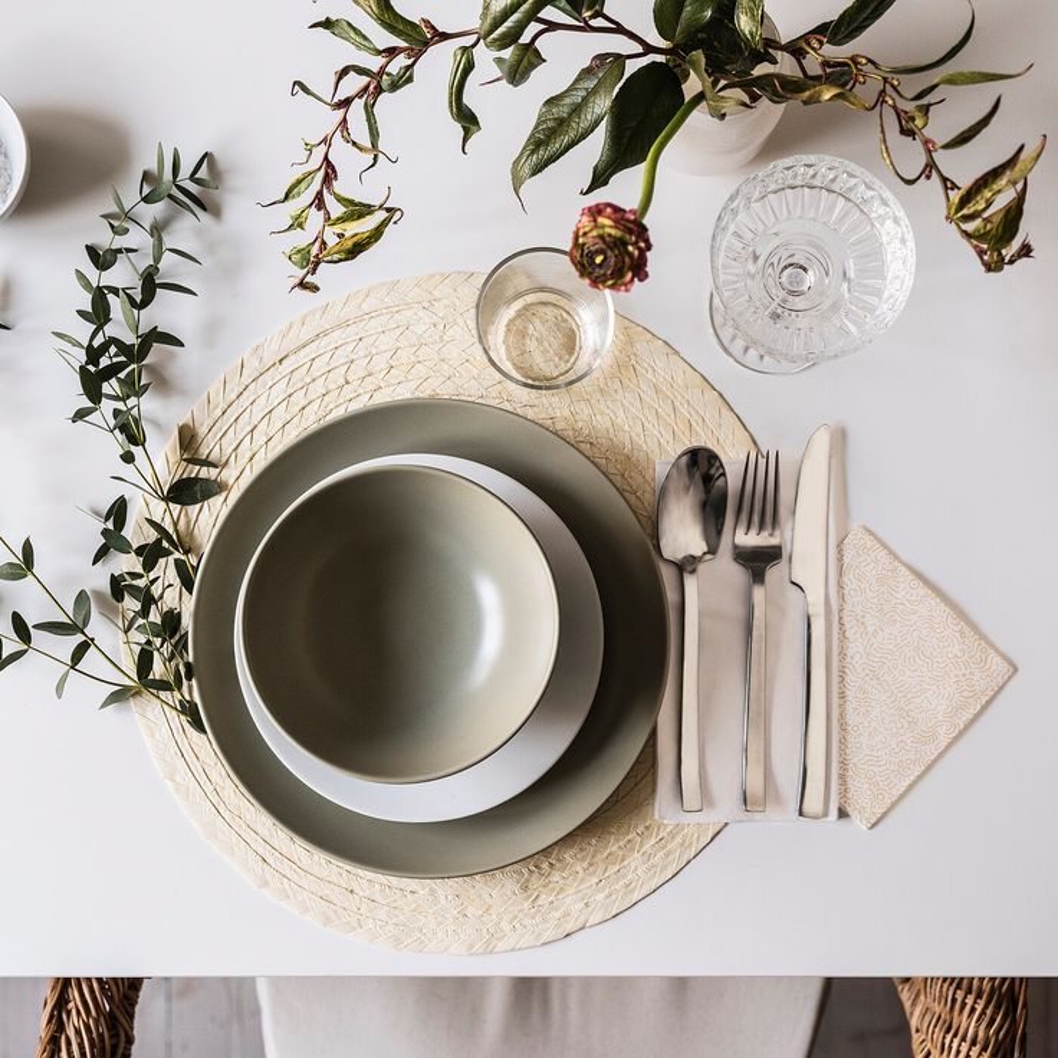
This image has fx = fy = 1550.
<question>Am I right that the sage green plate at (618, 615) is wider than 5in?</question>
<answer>yes</answer>
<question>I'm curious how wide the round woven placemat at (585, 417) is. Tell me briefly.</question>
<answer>Maybe 15.2in.</answer>
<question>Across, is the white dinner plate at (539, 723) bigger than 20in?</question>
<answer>no</answer>
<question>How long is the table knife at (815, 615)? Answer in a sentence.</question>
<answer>It measures roughly 8.6in.</answer>
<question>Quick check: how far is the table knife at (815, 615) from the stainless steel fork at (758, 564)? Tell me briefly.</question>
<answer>1.7in or so.</answer>
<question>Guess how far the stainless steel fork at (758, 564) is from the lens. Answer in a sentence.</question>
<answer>It's roughly 34.8in from the lens.</answer>
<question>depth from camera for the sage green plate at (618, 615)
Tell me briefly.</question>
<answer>Depth: 34.2in.</answer>
